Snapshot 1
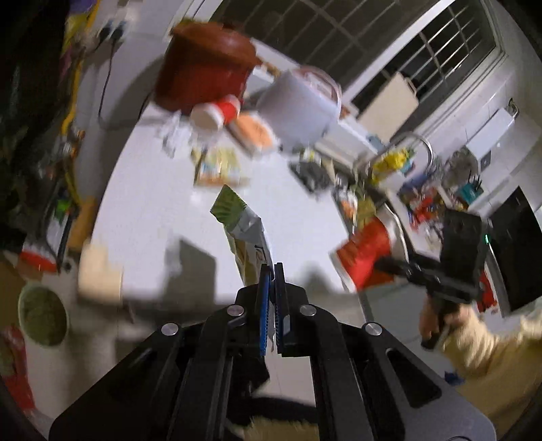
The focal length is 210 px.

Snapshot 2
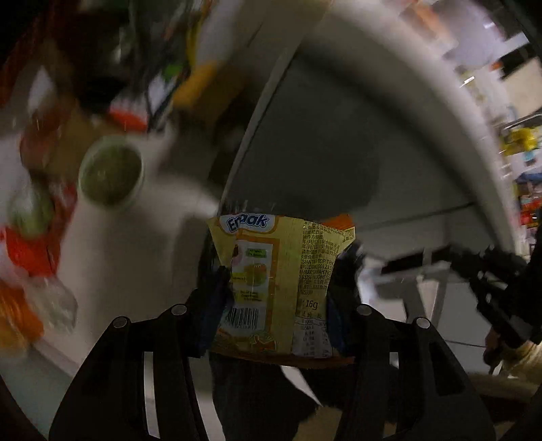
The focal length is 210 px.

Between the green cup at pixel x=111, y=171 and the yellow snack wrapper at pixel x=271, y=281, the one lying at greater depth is the green cup.
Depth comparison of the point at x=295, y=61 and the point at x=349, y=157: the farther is the point at x=349, y=157.
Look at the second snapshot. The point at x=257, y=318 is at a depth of eight centimetres.
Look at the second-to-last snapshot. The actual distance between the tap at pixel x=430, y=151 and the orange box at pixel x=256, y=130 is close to seventy centimetres.
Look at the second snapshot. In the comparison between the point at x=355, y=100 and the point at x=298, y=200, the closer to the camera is the point at x=355, y=100.
